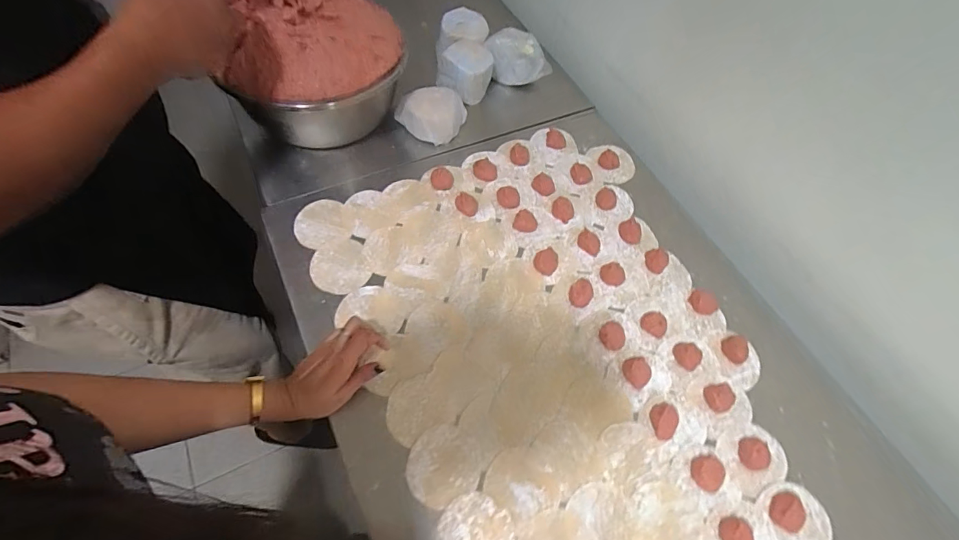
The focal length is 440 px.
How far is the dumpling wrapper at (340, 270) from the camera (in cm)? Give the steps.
Edge pixels: (311, 279), (364, 259)
Real size ≈ 7.8 cm
Size in pixels = √((364 − 311)² + (279 − 259)²) = 57 px
Depth = focal length × real size ÷ size in pixels = 440 × 7.8 ÷ 57 = 60.2 cm
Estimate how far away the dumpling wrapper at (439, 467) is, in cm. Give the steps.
Edge pixels: (442, 424), (442, 509)
Real size ≈ 9.5 cm
Size in pixels = 509 − 424 = 85 px
Depth = focal length × real size ÷ size in pixels = 440 × 9.5 ÷ 85 = 49.2 cm
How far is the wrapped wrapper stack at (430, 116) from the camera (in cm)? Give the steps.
Edge pixels: (394, 116), (467, 116)
Real size ≈ 12.2 cm
Size in pixels = 467 − 394 = 73 px
Depth = focal length × real size ÷ size in pixels = 440 × 12.2 ÷ 73 = 73.5 cm
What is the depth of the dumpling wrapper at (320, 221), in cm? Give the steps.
Edge pixels: (293, 224), (354, 224)
Real size ≈ 8.8 cm
Size in pixels = 354 − 293 = 61 px
Depth = focal length × real size ÷ size in pixels = 440 × 8.8 ÷ 61 = 63.5 cm
